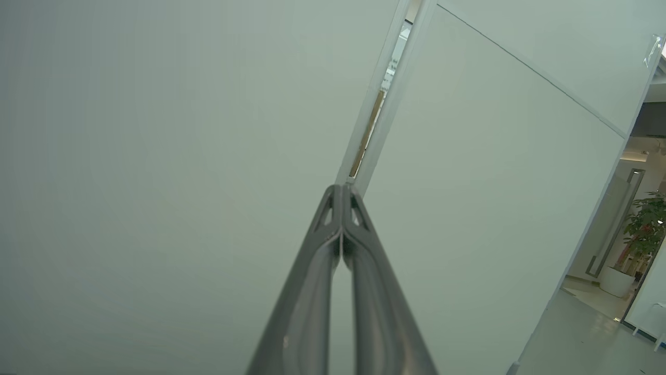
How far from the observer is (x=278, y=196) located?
62.2 cm

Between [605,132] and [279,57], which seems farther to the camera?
[605,132]

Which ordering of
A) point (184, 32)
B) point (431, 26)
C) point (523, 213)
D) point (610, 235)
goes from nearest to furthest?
point (184, 32) → point (431, 26) → point (523, 213) → point (610, 235)

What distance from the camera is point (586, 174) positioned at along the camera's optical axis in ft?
2.865

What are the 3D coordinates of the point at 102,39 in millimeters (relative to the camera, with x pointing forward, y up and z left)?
(462, 264, 439)

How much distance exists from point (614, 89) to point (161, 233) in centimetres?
146.3

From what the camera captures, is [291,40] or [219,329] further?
[219,329]

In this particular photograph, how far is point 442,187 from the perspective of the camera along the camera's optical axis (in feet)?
2.377

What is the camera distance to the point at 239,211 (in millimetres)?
607

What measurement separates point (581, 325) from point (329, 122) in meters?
3.540

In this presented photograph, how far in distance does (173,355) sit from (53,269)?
13.68 inches

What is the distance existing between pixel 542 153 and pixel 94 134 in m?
1.192

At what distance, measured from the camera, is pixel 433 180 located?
0.712 metres

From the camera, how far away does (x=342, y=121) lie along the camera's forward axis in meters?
0.619

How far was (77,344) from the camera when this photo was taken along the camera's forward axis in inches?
22.54

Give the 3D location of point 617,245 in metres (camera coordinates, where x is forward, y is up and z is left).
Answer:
(3.580, -1.012, -4.260)

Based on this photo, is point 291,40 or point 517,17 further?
point 517,17

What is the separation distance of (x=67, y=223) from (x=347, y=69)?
70.2 cm

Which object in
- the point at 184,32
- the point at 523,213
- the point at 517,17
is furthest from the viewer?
the point at 523,213

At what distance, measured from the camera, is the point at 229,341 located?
2.195 feet

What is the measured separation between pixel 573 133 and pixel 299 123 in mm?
901

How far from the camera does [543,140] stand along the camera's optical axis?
2.575 ft

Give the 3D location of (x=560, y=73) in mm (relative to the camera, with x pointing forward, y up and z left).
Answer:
(753, 320, -696)
